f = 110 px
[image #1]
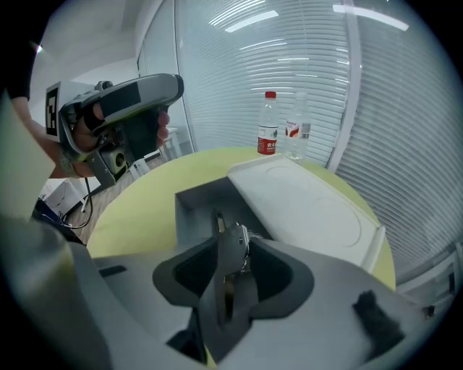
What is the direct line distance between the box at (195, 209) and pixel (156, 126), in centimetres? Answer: 18.1 cm
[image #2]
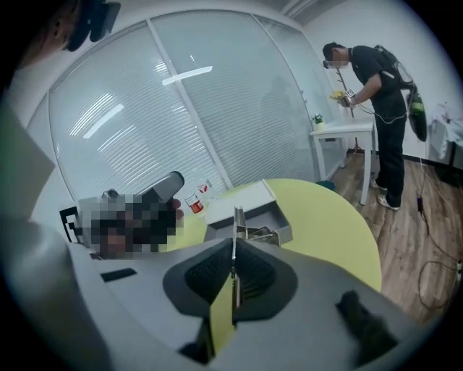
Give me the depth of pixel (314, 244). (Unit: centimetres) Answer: 21.2 cm
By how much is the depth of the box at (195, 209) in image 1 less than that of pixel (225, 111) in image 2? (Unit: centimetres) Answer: 43.0 cm
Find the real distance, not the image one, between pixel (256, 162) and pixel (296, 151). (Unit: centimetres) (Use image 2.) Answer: 51.1 cm
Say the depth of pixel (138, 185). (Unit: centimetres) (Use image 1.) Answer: 33.3 cm
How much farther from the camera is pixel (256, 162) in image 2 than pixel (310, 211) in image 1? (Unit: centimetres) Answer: 70.8 cm
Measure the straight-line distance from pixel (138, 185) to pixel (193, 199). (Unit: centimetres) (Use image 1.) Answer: 30.1 cm
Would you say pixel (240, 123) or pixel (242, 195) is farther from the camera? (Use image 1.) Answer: Pixel (240, 123)
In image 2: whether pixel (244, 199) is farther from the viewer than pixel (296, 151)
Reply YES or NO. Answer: NO
